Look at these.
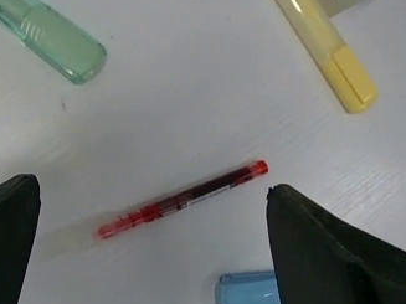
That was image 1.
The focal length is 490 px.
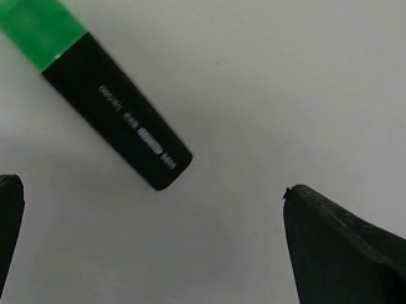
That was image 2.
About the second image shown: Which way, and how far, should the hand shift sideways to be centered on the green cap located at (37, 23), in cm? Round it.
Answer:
5 centimetres to the left
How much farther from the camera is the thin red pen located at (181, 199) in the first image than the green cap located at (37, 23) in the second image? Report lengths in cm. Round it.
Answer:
10 centimetres
